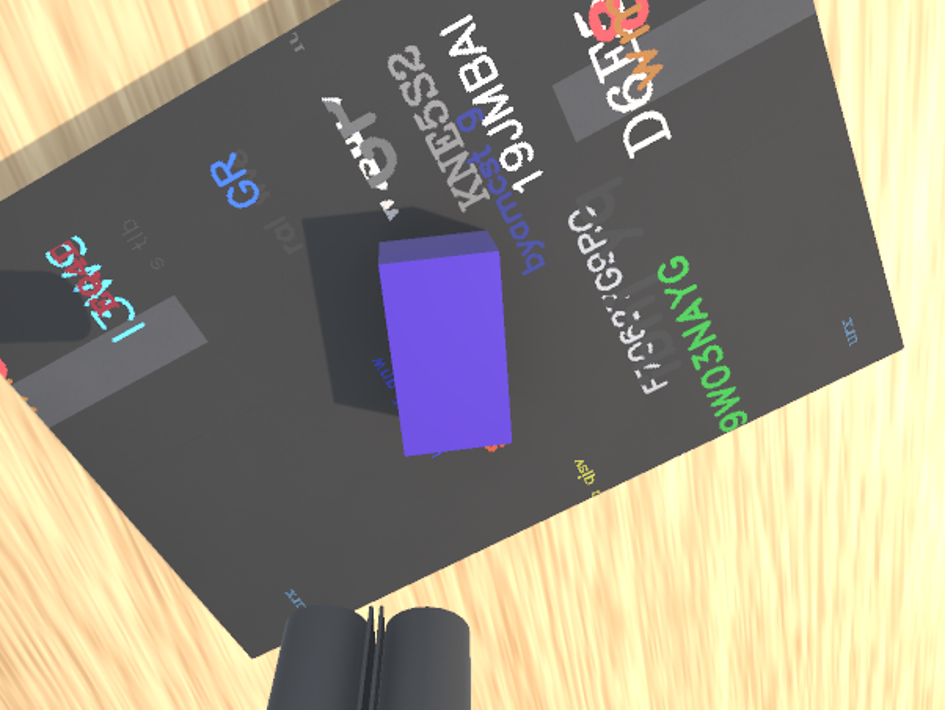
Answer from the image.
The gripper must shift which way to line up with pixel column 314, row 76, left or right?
Left.
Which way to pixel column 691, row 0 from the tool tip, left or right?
Right.
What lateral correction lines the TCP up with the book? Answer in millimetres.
2 mm right.
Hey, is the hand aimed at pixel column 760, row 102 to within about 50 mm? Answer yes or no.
No.
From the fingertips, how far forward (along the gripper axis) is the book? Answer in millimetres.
113 mm.
